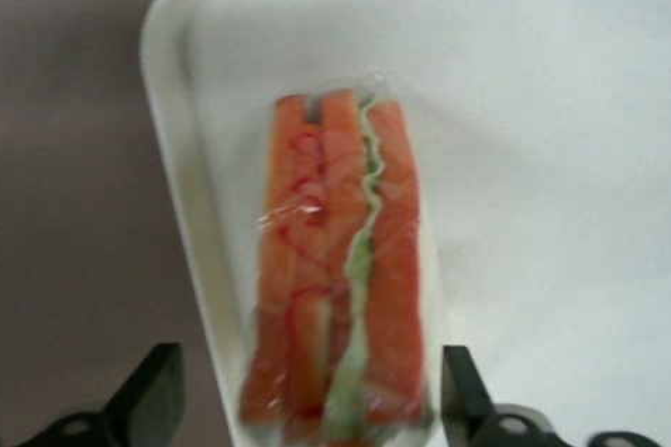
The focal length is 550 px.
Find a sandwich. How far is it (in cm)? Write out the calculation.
Location: (339, 292)
Edge pixels: (260, 274), (420, 274)
Apparent size = 420 - 260 = 160 px
Real size ≈ 4.3 cm
Depth = focal length · real size / apparent size = 550 · 4.3 / 160 = 14.8 cm
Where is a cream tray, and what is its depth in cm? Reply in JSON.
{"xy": [606, 120], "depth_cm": 20.0}
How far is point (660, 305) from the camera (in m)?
0.23
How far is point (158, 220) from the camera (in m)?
0.22
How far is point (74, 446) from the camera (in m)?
0.10
